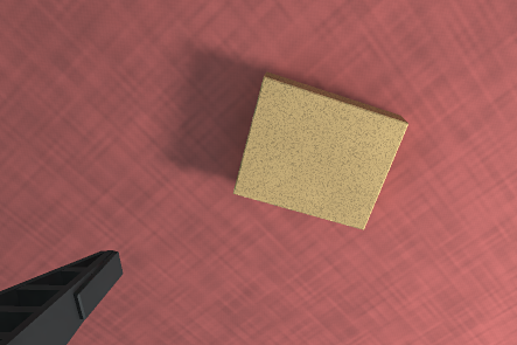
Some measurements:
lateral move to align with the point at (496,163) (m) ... right: 0.120
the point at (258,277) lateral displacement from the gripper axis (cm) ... left: 5.0
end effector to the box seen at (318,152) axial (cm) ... 15.6
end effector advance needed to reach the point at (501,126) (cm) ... 18.4
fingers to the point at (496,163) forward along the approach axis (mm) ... 185
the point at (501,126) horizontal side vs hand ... right
